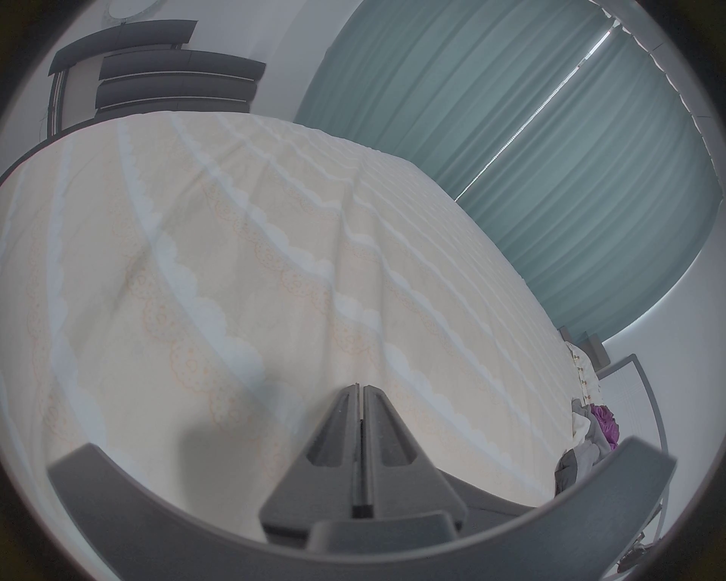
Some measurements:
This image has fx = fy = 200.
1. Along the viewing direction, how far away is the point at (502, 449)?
Approx. 136 mm
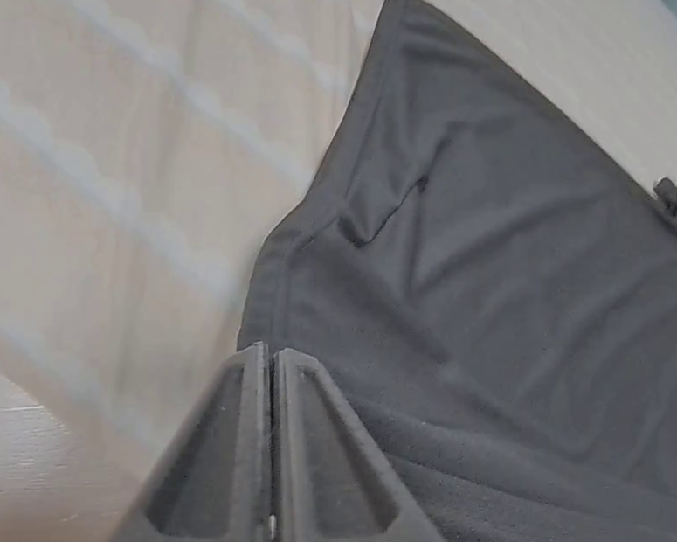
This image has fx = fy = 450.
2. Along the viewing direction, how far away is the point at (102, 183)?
Approx. 190 mm
